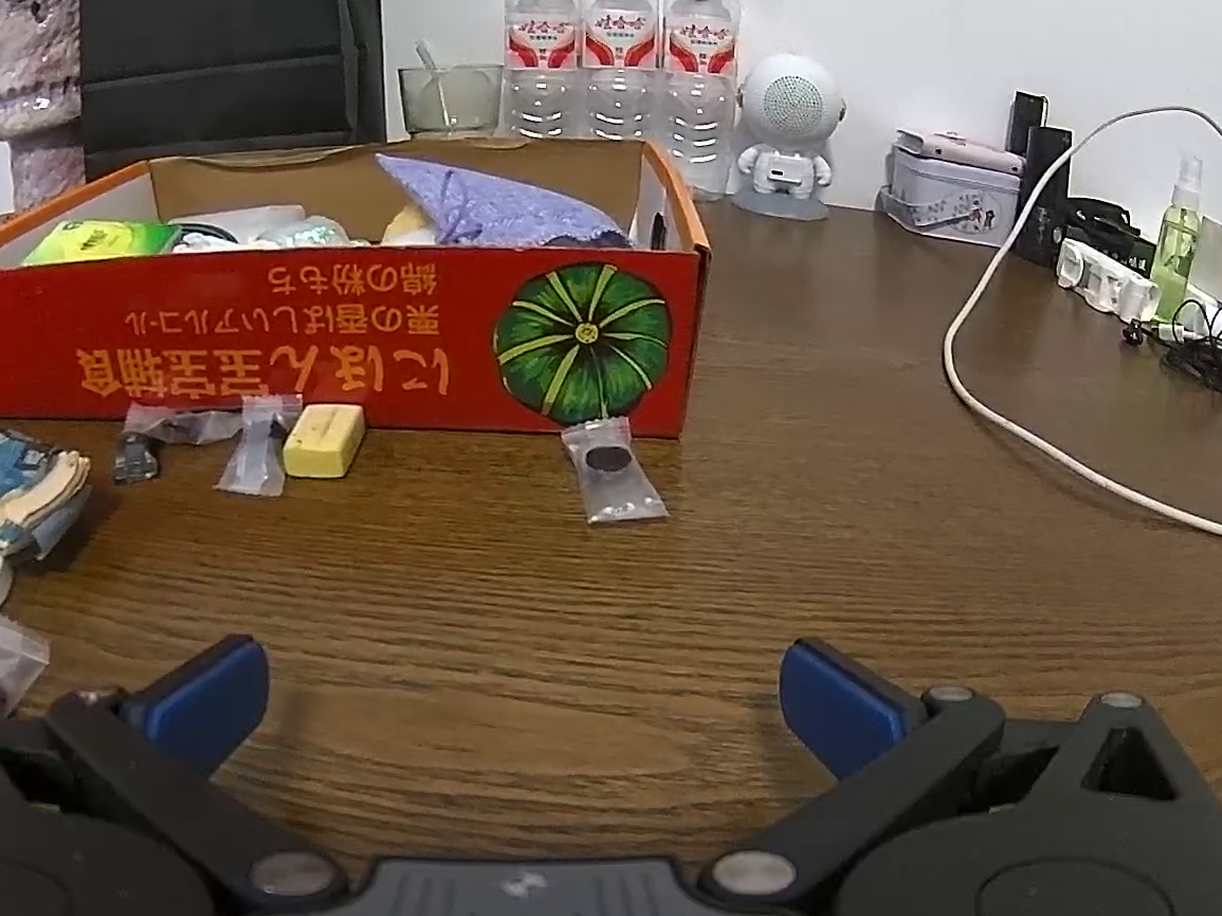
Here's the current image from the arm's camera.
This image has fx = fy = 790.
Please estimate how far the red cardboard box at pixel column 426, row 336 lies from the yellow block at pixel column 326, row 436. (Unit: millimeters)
It comes to 48 mm.
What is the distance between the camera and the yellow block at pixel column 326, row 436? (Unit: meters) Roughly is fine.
0.26 m, roughly.
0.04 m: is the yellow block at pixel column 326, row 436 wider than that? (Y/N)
N
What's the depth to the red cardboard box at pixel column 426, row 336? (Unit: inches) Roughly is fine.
I'd estimate 10 in.
